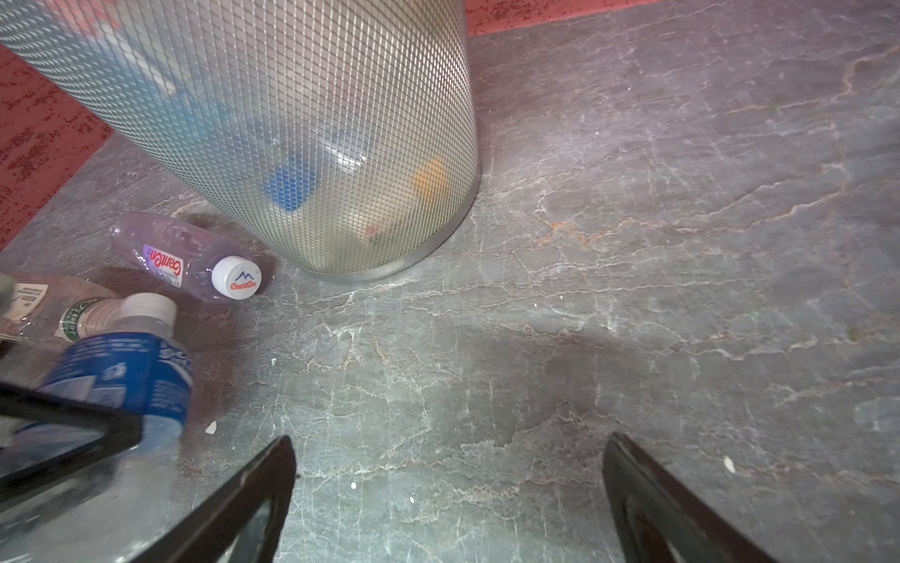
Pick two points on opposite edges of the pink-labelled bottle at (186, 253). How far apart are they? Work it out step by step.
Actual size ≈ 5.5 cm
Edges: (171, 284), (200, 228)
Apparent size = √((200 - 171)² + (284 - 228)²) = 63 px
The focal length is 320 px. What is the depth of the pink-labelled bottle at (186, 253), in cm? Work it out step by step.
Distance = focal length · actual size / apparent size = 320 · 5.5 / 63 = 27.9 cm
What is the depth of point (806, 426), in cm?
15.7
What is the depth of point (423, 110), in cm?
18.7
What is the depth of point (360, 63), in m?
0.15
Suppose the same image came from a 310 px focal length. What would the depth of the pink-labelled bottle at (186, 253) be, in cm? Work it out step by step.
Distance = focal length · actual size / apparent size = 310 · 5.5 / 63 = 27.1 cm
